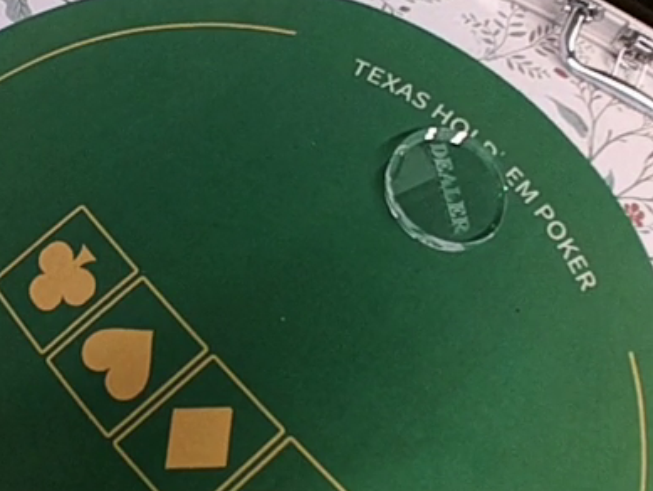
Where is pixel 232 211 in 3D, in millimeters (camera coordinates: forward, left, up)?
(249, 41, 15)

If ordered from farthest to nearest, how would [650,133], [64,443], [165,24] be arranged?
1. [650,133]
2. [165,24]
3. [64,443]

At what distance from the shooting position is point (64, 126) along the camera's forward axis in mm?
253

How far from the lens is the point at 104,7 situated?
0.932 ft

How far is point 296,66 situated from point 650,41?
21.7 centimetres

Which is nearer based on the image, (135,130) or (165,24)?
(135,130)

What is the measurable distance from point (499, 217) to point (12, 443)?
23.7 centimetres

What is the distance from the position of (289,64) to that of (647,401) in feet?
0.802

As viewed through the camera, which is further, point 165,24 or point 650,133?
point 650,133

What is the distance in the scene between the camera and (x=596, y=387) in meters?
0.243

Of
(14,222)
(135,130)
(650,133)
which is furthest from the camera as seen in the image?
(650,133)

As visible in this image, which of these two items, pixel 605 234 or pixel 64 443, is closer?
pixel 64 443

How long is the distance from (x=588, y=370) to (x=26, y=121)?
29.6 centimetres

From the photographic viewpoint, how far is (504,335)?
0.245 meters

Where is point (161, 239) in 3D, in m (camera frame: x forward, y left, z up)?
(0.239, 0.071, 0.003)

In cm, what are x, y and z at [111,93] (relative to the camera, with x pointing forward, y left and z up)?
(26.3, 10.5, 7.6)

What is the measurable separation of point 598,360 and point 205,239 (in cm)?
19.0

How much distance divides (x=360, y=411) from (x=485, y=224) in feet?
0.340

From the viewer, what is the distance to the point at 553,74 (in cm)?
31.1

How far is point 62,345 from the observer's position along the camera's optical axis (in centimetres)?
21.7

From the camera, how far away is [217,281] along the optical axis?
0.236 meters

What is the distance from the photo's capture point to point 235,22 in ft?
0.949

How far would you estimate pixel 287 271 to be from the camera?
0.242 meters
